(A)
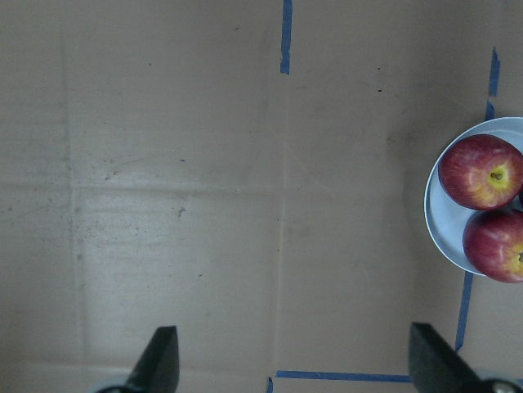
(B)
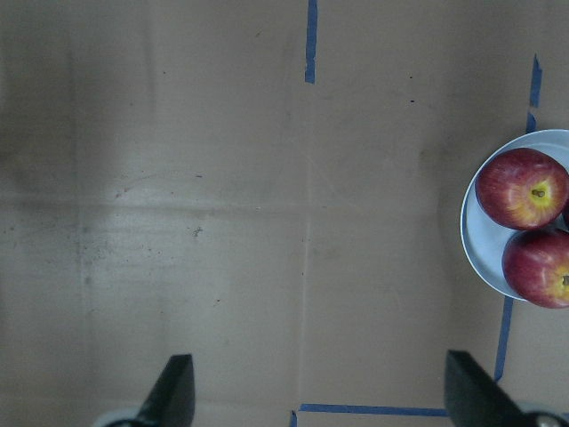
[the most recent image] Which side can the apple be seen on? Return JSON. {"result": "right"}
